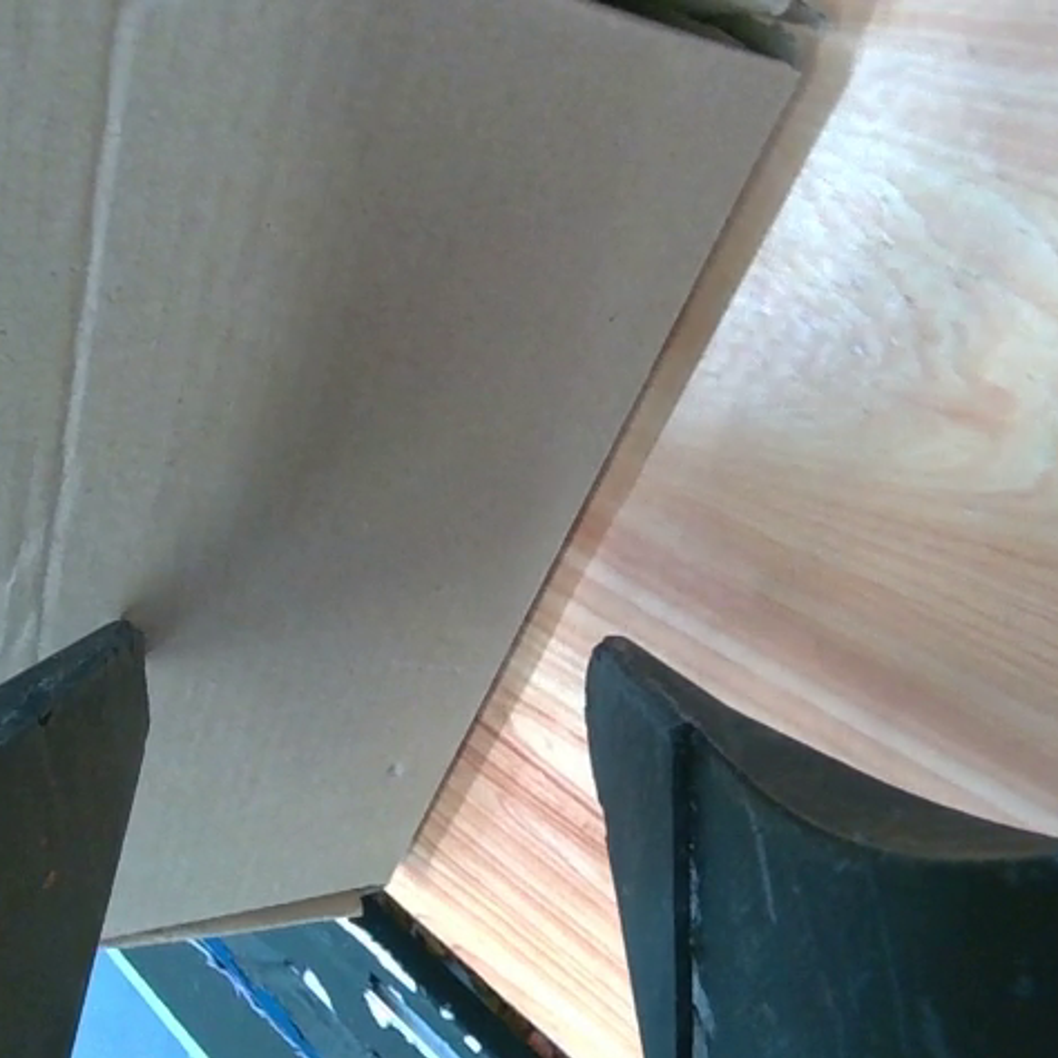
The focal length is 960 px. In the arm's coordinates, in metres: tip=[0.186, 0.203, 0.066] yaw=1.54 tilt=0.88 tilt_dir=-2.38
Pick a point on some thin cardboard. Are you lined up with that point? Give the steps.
Thin cardboard: at (41, 318)
Going straight down, the gripper lands at: (530, 569)
Offset right in the picture ~ -0.015 m
Offset up in the picture ~ 0.053 m
Picture right, in the arm's axes = (cos(yaw), sin(yaw)) = (cos(1.54), sin(1.54)) = (0.031, 1.000)
Picture up, in the arm's axes = (-sin(yaw), cos(yaw)) = (-1.000, 0.031)
Move = offset right * picture right + offset up * picture up = -0.015 * (0.031, 1.000) + 0.053 * (-1.000, 0.031) = (-0.053, -0.013) m
Target = tip + move = (0.186, 0.203) + (-0.053, -0.013) = (0.133, 0.190) m
Distance to move = sqrt((-0.053)**2 + (-0.013)**2) = 0.055 m
Lined up (within 0.02 m)? 0.055 >= 0.02, so no
